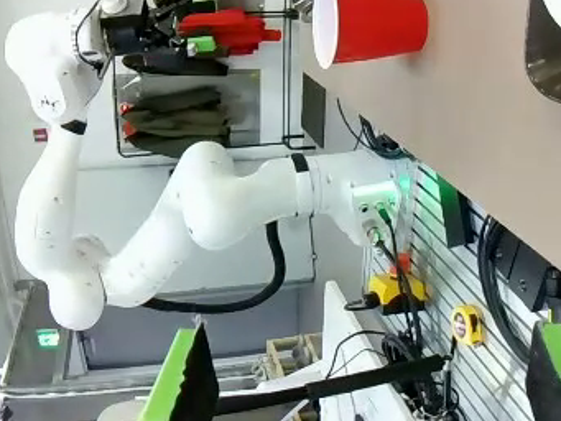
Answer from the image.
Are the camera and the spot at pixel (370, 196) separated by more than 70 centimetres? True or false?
True.
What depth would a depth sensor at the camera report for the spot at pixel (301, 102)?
470.7 centimetres or so.
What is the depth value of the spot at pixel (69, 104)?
That's 89.5 centimetres.
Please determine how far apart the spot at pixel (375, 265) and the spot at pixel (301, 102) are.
Close to 372.4 centimetres.
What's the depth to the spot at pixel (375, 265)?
Maybe 111.0 centimetres.
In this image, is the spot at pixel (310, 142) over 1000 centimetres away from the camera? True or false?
False.
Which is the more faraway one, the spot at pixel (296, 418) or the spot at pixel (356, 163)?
The spot at pixel (296, 418) is deeper.
